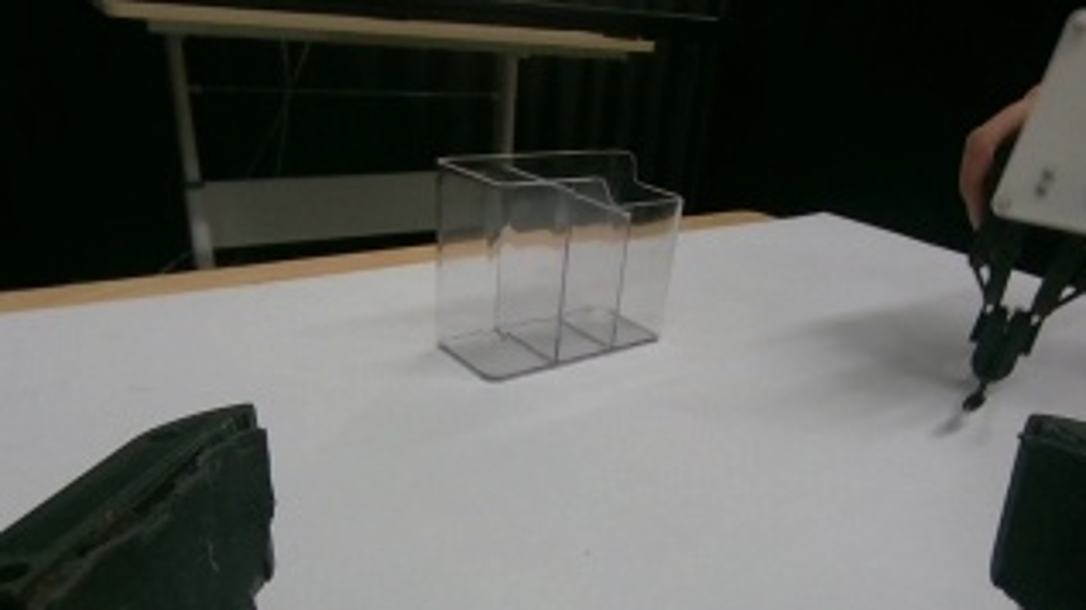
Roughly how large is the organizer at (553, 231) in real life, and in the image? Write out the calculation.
Physical size ≈ 13.1 cm
Edge pixels: (440, 265), (669, 265)
Size in the image = 669 − 440 = 229 px
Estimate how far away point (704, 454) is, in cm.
34.6
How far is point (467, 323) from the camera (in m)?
0.393
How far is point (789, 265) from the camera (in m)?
0.626
